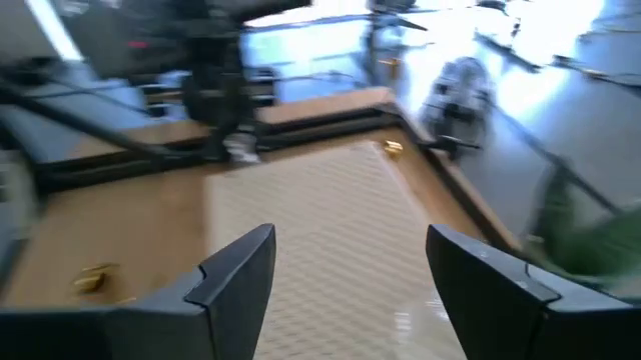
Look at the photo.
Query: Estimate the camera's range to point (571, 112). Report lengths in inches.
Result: 90.0 in
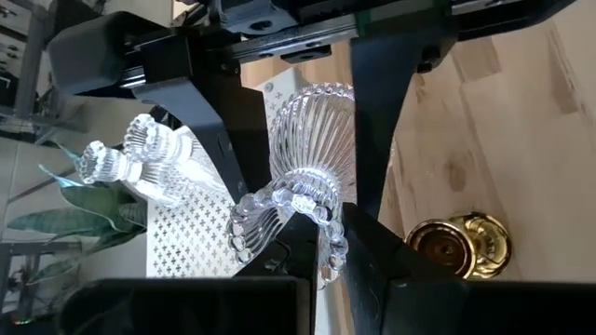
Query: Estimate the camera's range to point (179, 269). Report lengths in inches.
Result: 12.7 in
